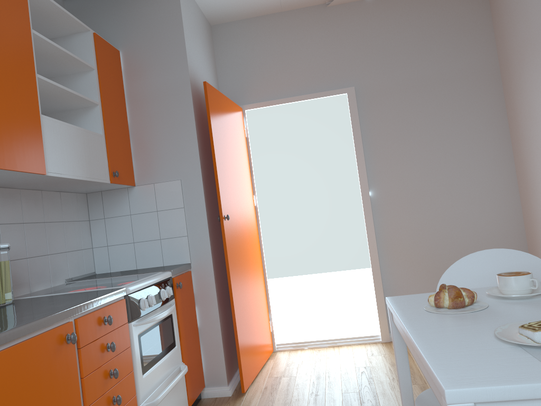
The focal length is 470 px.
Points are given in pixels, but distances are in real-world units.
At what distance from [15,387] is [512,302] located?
1406 mm

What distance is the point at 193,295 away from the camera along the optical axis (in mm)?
3006

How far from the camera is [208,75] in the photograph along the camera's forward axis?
3.65 metres

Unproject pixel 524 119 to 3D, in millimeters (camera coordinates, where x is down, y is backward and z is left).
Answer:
(-560, -3340, -1911)

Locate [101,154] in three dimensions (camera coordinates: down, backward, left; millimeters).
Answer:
(-254, -2727, 901)

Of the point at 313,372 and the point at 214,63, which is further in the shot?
the point at 214,63

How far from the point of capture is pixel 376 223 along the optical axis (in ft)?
12.4

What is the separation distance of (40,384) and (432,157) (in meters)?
3.20

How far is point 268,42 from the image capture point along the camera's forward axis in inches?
155

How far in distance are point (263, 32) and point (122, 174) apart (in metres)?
1.84

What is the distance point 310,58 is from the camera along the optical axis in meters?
3.89

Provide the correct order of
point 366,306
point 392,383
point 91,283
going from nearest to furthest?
point 91,283, point 392,383, point 366,306

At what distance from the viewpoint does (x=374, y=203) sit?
377 centimetres

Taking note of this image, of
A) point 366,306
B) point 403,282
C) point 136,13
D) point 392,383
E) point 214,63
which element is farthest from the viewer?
point 366,306

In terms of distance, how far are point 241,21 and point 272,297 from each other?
9941 millimetres

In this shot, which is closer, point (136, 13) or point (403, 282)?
point (136, 13)

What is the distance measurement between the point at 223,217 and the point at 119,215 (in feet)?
2.33

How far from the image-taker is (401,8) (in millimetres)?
3783

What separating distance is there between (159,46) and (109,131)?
28.3 inches

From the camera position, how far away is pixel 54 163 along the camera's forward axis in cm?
224

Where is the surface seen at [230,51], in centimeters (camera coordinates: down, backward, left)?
(-125, -399, 23)

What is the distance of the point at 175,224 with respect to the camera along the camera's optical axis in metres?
3.07

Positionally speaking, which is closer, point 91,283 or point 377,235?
point 91,283
